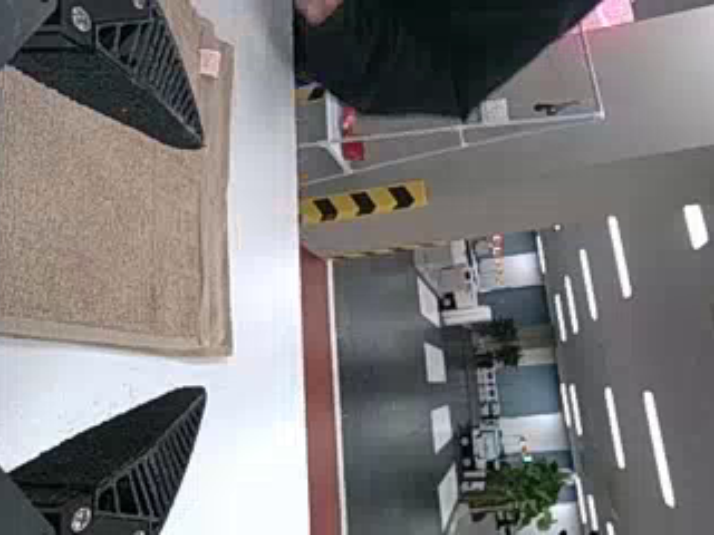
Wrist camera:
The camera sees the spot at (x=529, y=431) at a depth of 1117.6 cm.
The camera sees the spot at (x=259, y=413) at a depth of 50.7 cm.
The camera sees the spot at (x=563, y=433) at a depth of 1100.2 cm.
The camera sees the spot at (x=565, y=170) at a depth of 206.1 cm.
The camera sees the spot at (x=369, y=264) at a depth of 439.5 cm.
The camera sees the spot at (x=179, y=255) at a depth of 40.4 cm.
